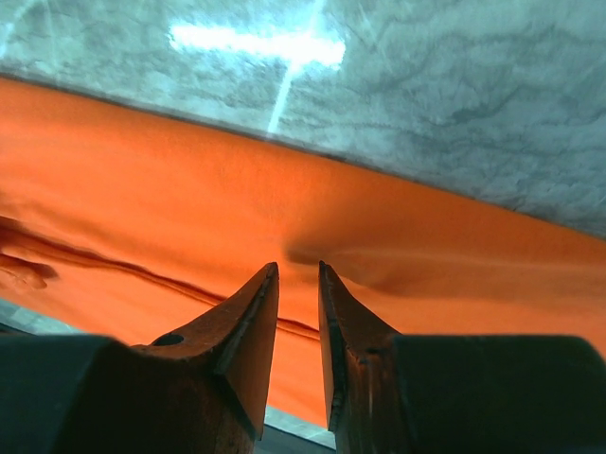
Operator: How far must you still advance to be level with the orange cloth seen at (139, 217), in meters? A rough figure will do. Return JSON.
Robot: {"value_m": 0.03}
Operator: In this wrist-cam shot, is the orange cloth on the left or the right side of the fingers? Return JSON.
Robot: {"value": "left"}
